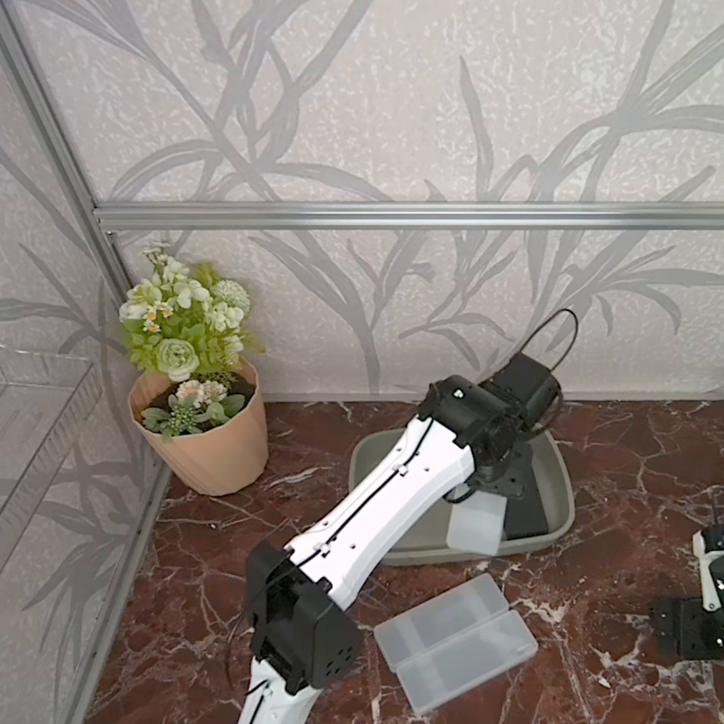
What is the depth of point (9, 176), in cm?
80.9
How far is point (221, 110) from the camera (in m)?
0.864
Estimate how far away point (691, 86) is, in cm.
85.0
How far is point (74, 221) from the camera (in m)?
0.940
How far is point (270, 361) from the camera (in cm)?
121.6
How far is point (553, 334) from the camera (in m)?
1.165
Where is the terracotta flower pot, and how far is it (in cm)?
(230, 452), 95.9 cm
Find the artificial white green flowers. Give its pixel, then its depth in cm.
(184, 330), 92.4 cm
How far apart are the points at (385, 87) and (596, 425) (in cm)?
66.8
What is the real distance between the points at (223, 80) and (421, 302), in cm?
43.9
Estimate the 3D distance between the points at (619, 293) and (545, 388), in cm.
52.6
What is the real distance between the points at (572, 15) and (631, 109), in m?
0.147
